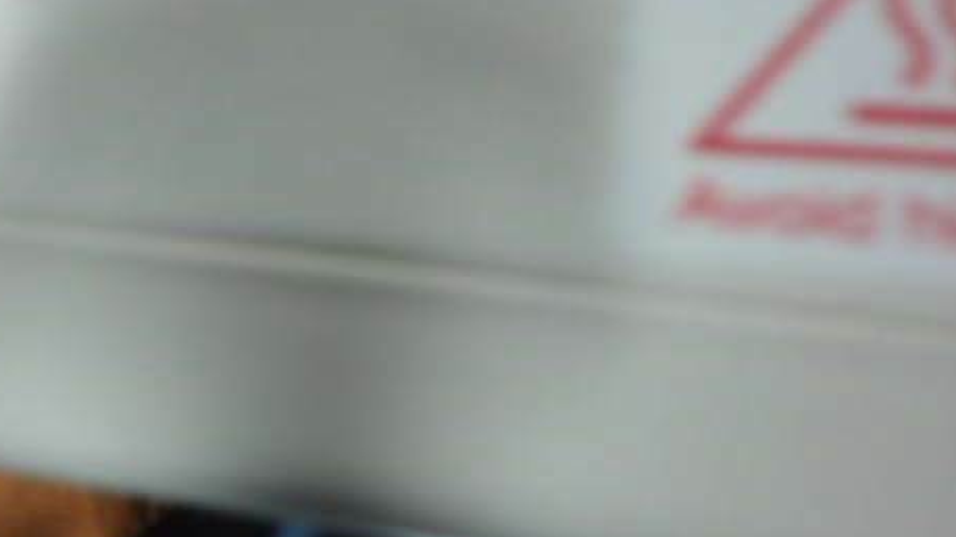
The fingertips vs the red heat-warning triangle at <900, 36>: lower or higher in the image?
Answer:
lower
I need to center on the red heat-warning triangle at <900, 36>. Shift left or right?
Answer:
right
